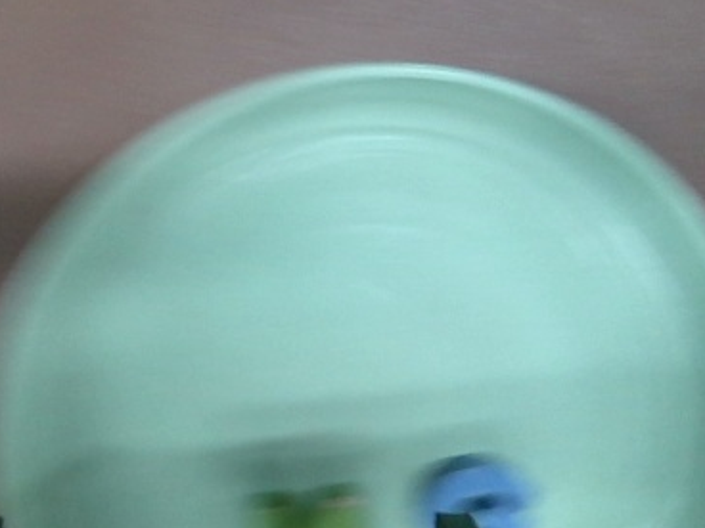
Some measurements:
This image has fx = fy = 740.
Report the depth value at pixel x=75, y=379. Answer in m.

0.189 m

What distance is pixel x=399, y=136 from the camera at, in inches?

7.6 in

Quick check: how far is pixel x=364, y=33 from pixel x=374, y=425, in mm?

108 mm

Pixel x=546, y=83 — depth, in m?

0.206 m

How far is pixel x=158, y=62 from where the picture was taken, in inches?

7.5 in

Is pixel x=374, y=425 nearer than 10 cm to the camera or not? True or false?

false

